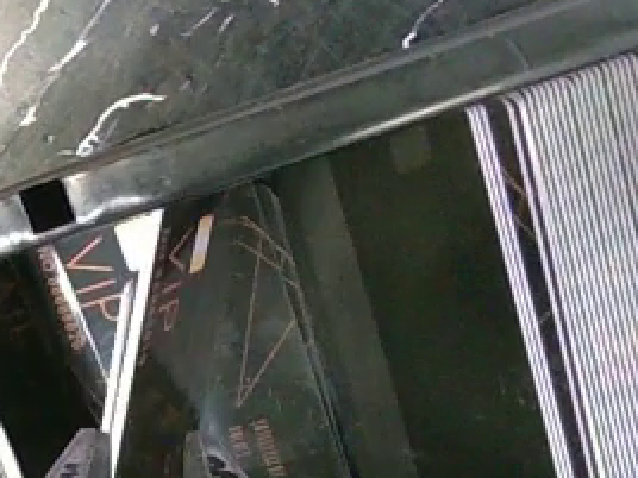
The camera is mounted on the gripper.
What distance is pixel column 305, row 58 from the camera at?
about 8.2 in

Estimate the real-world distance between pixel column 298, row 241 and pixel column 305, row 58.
about 1.6 in

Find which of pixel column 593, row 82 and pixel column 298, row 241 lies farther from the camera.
pixel column 298, row 241

